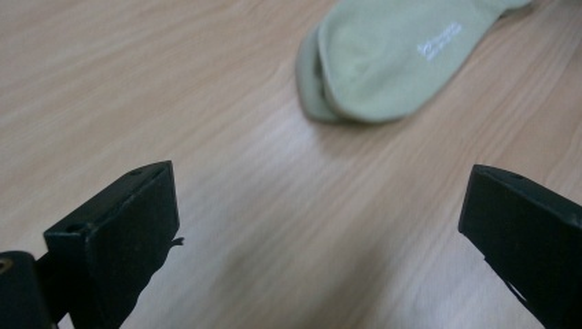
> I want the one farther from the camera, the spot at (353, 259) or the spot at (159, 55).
The farther one is the spot at (159, 55).
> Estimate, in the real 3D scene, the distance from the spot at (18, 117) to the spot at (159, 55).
The distance is about 8.0 cm.
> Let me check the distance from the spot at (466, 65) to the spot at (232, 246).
Estimated: 16.9 cm.
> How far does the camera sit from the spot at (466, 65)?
17.8 cm, roughly.
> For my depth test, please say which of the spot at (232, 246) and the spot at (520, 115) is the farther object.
The spot at (520, 115), by depth.
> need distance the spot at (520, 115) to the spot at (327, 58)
Close to 11.0 cm.
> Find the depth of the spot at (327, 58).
It's about 16.1 cm away.
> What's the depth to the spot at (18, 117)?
Looks like 15.6 cm.
